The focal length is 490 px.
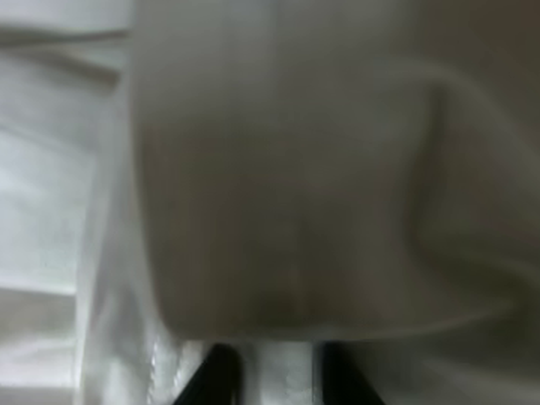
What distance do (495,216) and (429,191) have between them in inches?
0.49

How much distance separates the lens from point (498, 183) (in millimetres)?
82

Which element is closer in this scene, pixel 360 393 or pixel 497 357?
pixel 360 393

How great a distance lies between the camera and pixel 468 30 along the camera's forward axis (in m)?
0.077

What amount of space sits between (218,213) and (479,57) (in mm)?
50

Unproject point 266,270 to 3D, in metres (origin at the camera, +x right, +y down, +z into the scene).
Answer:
(-0.001, 0.012, 0.087)

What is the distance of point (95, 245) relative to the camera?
0.084m

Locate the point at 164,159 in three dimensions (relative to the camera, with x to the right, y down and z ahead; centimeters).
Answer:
(-1.8, -0.7, 8.2)

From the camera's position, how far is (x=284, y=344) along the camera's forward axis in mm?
91

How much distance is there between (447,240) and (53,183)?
6.8cm

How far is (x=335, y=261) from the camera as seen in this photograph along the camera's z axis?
86mm

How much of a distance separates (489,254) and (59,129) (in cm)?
7.6

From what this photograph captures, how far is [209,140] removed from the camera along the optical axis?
0.081m

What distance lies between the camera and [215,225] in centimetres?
8.5

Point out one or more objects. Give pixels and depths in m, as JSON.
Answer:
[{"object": "white fabric", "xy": [278, 156], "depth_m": 0.082}]

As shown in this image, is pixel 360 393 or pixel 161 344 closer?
pixel 360 393

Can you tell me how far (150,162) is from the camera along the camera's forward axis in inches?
3.21
